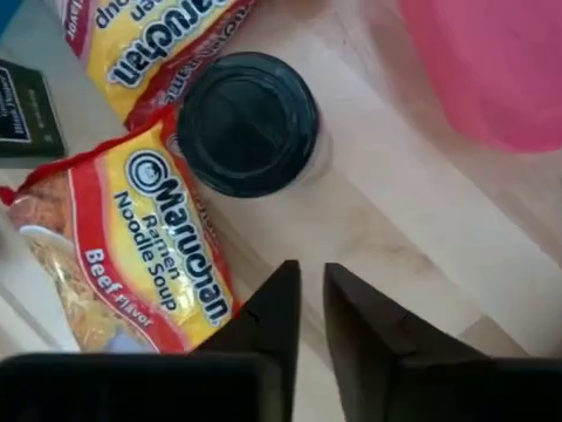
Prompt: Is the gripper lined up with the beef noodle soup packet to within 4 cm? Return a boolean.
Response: False

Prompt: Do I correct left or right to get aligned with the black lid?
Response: Left

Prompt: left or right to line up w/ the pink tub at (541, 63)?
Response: Right

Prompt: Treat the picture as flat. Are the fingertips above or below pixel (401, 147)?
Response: Below

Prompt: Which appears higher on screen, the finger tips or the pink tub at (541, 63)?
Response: The pink tub at (541, 63)

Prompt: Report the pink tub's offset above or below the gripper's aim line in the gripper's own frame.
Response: Up: 5.9 cm

